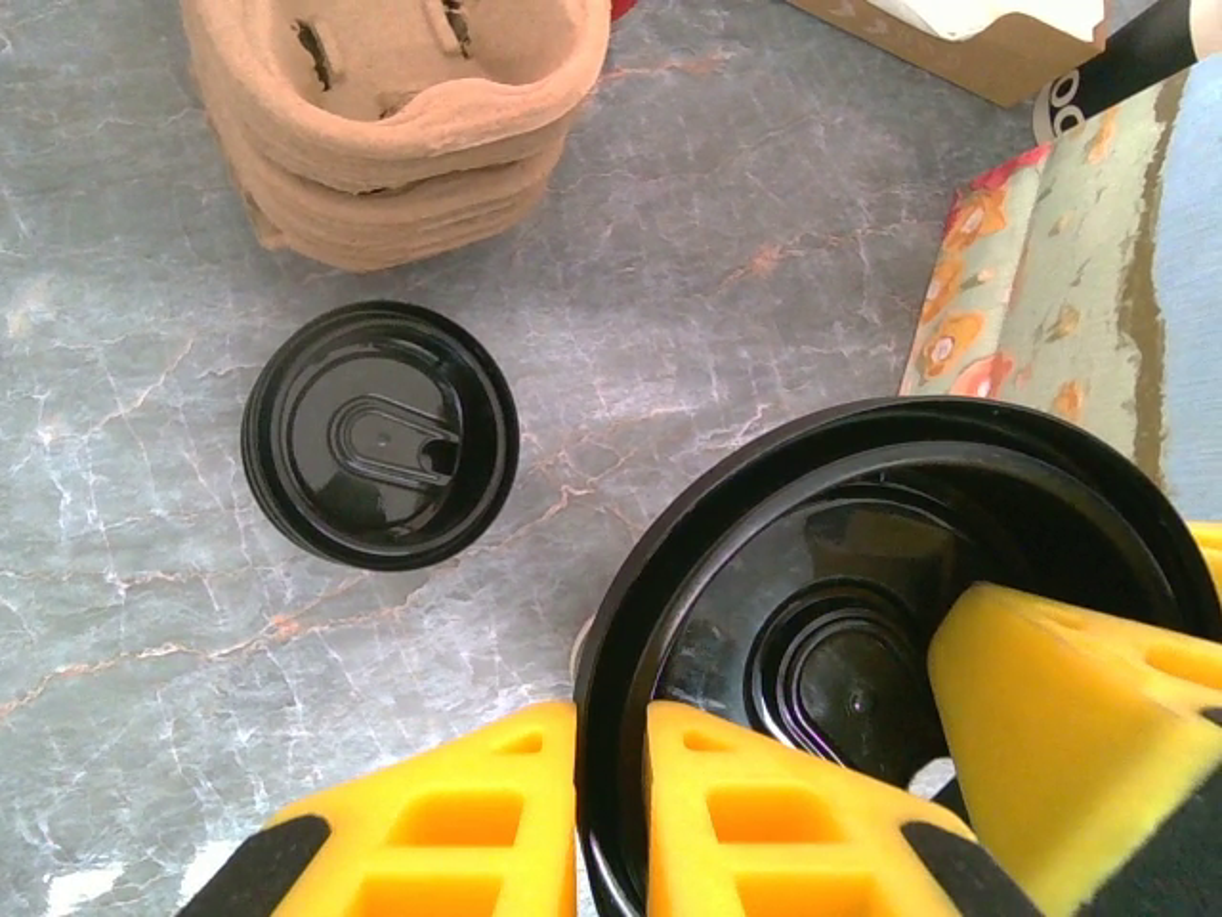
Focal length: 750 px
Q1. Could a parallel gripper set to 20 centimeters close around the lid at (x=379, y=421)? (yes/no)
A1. yes

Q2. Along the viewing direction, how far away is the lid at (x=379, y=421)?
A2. The lid at (x=379, y=421) is at a depth of 26.1 centimeters.

